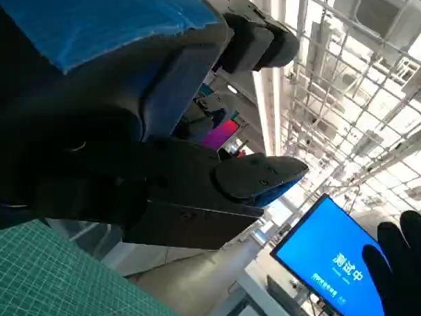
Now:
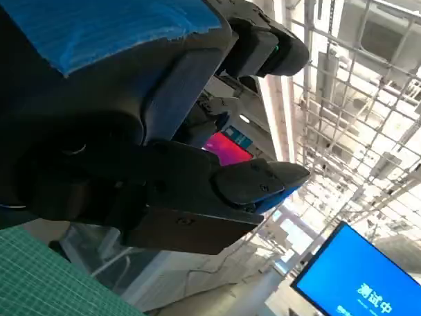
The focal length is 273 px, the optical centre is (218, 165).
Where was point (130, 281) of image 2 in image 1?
[111, 246]
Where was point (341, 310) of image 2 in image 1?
[316, 277]
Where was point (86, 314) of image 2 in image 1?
[61, 276]
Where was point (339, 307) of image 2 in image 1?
[315, 274]
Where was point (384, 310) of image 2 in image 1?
[356, 277]
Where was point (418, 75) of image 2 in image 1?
[409, 53]
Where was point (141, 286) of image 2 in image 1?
[122, 251]
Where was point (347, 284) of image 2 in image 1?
[323, 253]
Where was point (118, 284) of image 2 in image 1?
[99, 249]
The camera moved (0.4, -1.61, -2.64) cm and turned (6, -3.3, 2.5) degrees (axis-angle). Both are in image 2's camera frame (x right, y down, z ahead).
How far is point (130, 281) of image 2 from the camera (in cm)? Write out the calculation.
In image 1: (111, 246)
Lens distortion: small
With the camera's turn undone = (111, 246) rotated by (-6, 3.3, -2.5) degrees = (129, 281)
Disparity in x = 129 − 130 = -1 px, too small to triangulate
Depth by eye ≈ 136.3 cm
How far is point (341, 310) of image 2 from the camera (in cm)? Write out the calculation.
In image 1: (316, 277)
Lens distortion: small
With the camera's turn undone = (316, 277) rotated by (-6, 3.3, -2.5) degrees = (346, 310)
Disparity in x = 346 − 341 = 5 px, too small to triangulate
Depth by eye ≈ 102.8 cm
